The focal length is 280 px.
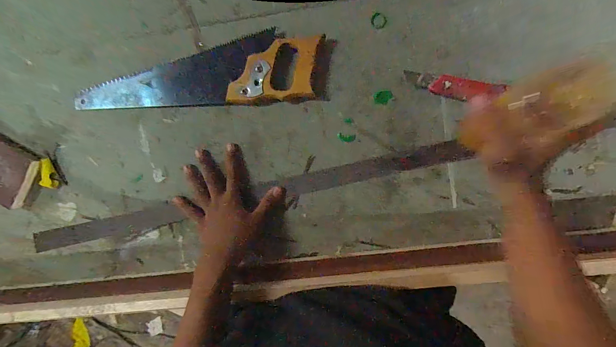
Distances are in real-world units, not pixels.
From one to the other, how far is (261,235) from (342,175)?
150 millimetres

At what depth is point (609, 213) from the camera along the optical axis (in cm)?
39.3

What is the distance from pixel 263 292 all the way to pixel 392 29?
411 mm

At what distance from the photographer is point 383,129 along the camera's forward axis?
421 mm

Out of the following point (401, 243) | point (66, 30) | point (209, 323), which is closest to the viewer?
point (209, 323)

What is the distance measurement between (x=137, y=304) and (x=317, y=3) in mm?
527

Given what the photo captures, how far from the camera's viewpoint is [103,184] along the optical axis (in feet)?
1.62

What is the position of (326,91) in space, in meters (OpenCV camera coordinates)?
(0.027, -0.122, 0.424)

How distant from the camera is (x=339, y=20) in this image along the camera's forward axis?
425 millimetres

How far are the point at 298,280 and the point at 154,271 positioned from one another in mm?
242

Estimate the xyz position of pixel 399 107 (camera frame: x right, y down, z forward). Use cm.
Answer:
(13.5, -9.7, 41.7)

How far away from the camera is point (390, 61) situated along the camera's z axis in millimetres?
413

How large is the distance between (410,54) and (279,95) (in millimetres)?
199

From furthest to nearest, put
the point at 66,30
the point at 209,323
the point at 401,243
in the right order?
the point at 66,30 → the point at 401,243 → the point at 209,323

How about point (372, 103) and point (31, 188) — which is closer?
point (372, 103)

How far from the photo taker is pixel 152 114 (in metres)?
0.46

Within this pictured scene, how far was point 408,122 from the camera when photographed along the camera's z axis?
0.42 metres

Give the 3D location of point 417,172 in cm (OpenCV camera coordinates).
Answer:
(16.2, -0.2, 42.1)

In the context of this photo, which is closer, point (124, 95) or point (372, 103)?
point (372, 103)

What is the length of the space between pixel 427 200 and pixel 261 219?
24.7 cm

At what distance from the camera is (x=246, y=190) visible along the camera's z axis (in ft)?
1.43

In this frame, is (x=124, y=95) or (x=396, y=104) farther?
(x=124, y=95)

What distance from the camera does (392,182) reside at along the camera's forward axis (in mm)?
422
